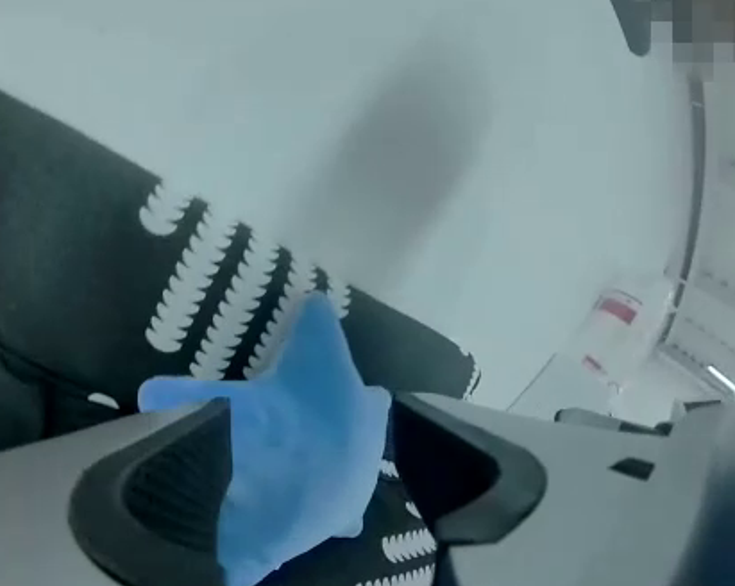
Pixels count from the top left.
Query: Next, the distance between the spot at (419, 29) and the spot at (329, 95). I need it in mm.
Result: 180 millimetres
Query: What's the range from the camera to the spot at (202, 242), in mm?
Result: 267 millimetres
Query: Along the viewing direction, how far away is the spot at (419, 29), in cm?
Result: 29.3 centimetres
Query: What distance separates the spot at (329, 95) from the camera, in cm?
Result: 29.3 centimetres
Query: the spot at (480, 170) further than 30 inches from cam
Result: nope
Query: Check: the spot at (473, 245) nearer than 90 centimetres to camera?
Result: yep
